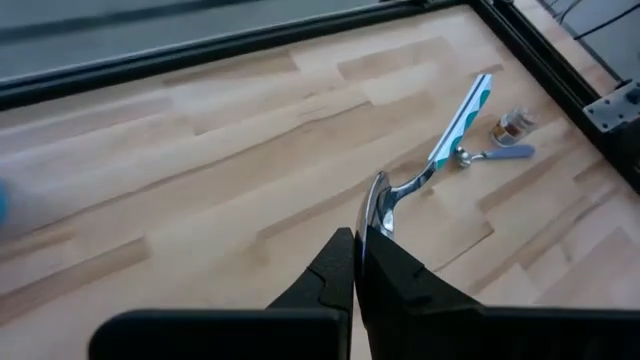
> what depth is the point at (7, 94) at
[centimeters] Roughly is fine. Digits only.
33
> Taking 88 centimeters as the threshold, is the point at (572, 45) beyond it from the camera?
No.
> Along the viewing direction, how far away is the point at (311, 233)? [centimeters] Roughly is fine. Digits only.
35
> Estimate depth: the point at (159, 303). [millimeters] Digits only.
293
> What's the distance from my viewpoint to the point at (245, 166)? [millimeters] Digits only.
369
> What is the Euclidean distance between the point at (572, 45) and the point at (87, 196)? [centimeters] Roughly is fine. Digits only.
83
